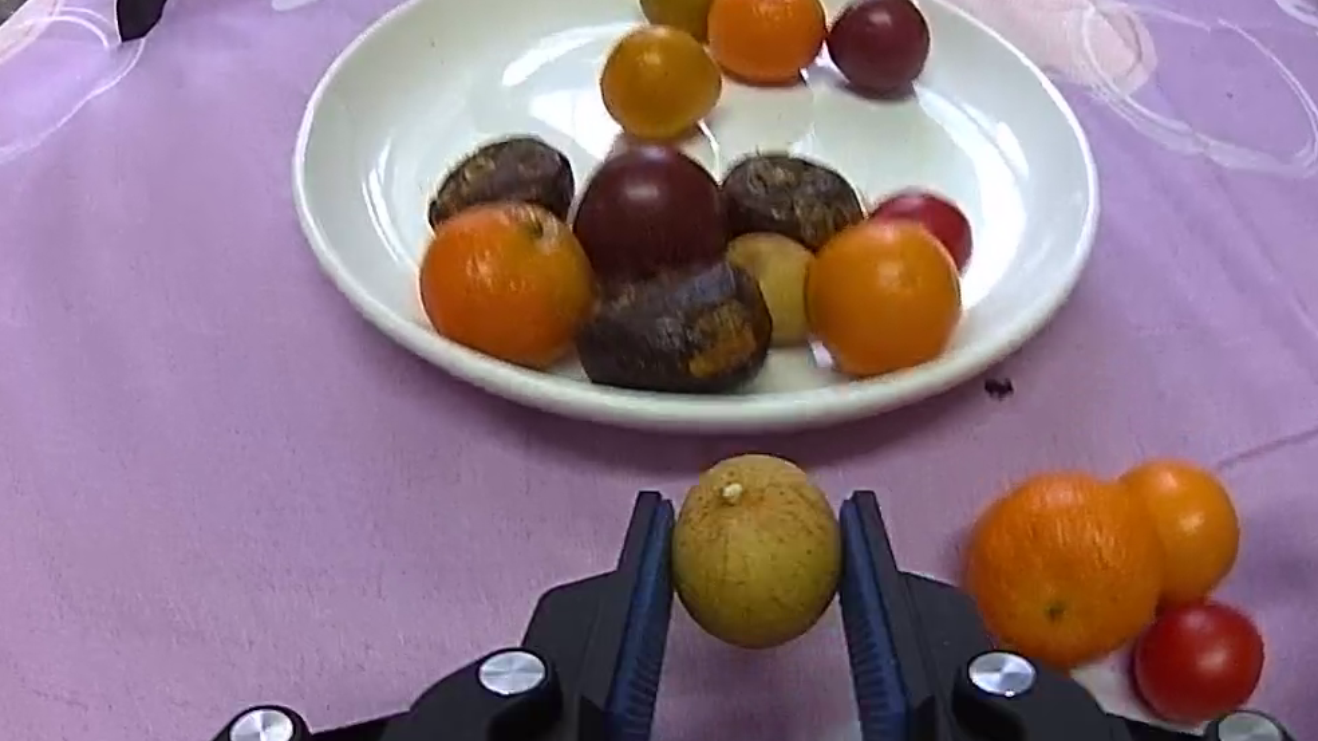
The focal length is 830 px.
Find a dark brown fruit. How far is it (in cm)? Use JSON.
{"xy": [693, 332], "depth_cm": 16.7}
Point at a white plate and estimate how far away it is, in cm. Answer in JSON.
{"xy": [492, 54], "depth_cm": 29.7}
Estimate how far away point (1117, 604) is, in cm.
15.1
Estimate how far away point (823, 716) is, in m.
0.16
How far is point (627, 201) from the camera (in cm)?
20.1
